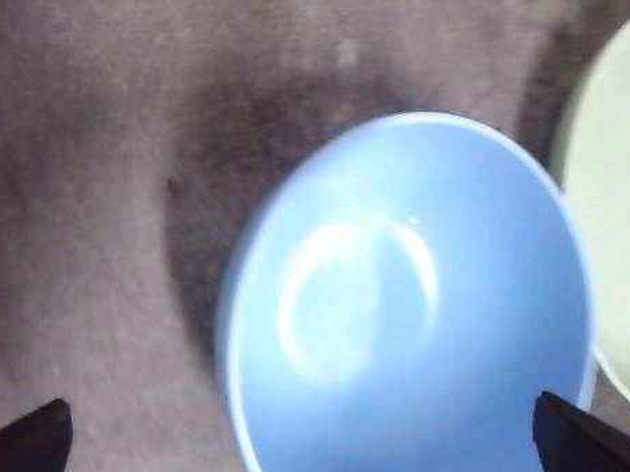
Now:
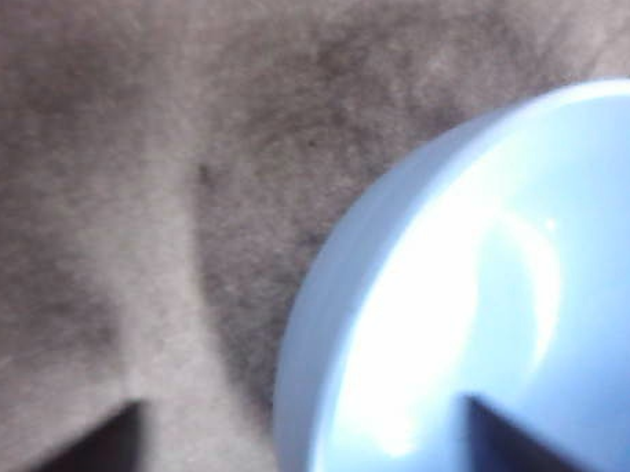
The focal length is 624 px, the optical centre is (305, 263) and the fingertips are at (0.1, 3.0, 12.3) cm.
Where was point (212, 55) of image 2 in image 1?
[176, 107]
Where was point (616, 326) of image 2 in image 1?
[481, 303]
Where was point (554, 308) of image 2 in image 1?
[438, 294]
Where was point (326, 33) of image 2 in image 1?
[256, 94]
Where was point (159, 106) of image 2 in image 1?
[139, 139]
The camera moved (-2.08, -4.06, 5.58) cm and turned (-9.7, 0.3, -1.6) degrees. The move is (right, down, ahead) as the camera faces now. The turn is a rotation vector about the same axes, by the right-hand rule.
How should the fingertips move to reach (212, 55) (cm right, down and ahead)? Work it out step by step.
Match in image 1: (176, 107)
Lens distortion: small
Corrected for the turn = (176, 107) rotated by (9.7, -0.3, 1.6) degrees = (171, -16)
Shift in y = -16 − 55 = -71 px
Pixels from centre = -16 − 263 = -279 px
Depth = (focal length × move down − pixels from centre × move ahead) / shift = (624 × (-4.06) − (-279) × 5.58) / (-71) = (-2533.44 − (-1556.82)) / (-71) = -976.62 / (-71) = 13.8 cm
Right of the camera = (x − centre x) × depth / focal length = (212 − 305) × 13.8 / 624 = -2.1 cm
Down from the camera = (y − centre y) × depth / focal length = (55 − 263) × 13.8 / 624 = -4.6 cm
Offset = (right, down, depth) − fingertips = (-2.1, -4.6, 13.8) − (0.1, 3.0, 12.3) = (-2.2, -7.6, 1.5) cm
Would the fingertips close on that exact spot? no
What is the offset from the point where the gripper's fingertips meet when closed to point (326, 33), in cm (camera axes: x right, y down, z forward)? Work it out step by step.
Match in image 1: (256, 94)
Lens distortion: small
Corrected for the turn = (256, 94) rotated by (9.7, -0.3, 1.6) degrees = (256, -28)
Shift in x = 256 − 326 = -70 px
Pixels from centre = 256 − 305 = -49 px
Depth = (focal length × move right − pixels from centre × move ahead) / shift = (624 × (-2.08) − (-49) × 5.58) / (-70) = (-1297.92 − (-273.42)) / (-70) = -1024.5 / (-70) = 14.6 cm
Right of the camera = (x − centre x) × depth / focal length = (326 − 305) × 14.6 / 624 = 0.5 cm
Down from the camera = (y − centre y) × depth / focal length = (33 − 263) × 14.6 / 624 = -5.4 cm
Offset = (right, down, depth) − fingertips = (0.5, -5.4, 14.6) − (0.1, 3.0, 12.3) = (0.4, -8.4, 2.3) cm
Would the fingertips close on that exact spot? no
